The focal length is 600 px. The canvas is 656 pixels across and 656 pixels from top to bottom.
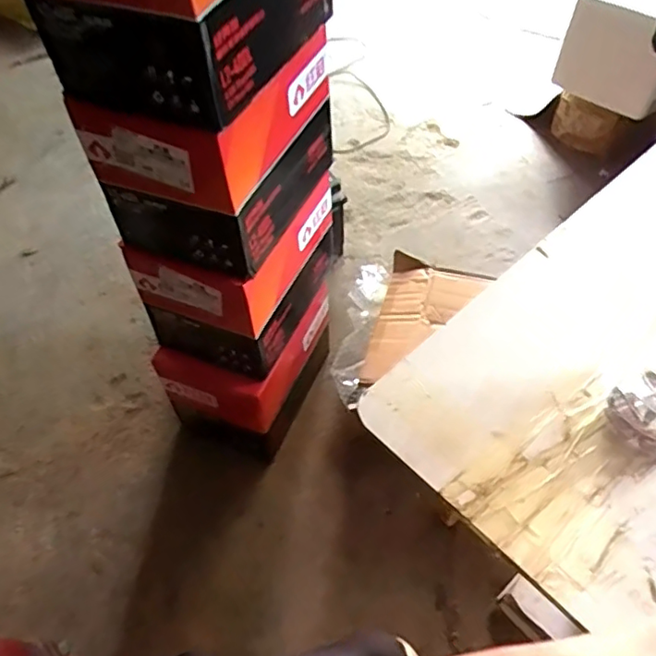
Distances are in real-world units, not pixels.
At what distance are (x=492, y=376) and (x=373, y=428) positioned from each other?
0.404 feet

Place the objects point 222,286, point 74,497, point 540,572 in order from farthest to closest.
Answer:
point 74,497 → point 222,286 → point 540,572

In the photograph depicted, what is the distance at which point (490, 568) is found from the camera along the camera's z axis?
87.2cm

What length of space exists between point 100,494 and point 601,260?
85.8cm

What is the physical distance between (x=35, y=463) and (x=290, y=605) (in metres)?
0.50

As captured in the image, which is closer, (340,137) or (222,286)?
(222,286)

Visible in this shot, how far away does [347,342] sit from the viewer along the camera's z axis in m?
1.06

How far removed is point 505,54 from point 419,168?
1.375 feet

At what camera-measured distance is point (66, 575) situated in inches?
36.78

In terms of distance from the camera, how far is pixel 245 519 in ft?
3.12

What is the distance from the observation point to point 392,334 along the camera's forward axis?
38.73 inches

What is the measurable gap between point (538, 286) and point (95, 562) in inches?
31.01

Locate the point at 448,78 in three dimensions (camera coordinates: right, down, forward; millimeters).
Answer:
(316, -652, 1567)

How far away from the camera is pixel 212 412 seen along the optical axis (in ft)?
3.09

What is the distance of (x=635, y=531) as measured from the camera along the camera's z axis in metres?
0.47

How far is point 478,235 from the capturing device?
1.26 meters

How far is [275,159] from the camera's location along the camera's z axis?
659 millimetres

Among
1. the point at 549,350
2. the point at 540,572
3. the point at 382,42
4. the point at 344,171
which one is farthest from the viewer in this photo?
the point at 382,42

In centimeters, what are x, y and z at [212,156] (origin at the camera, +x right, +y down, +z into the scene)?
(-11.0, -16.2, 56.6)

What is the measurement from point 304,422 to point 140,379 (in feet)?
1.11

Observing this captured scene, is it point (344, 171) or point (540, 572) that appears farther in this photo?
point (344, 171)

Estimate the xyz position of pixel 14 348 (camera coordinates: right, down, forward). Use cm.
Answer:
(-63.1, 4.2, 120.5)

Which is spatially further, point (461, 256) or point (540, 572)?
point (461, 256)
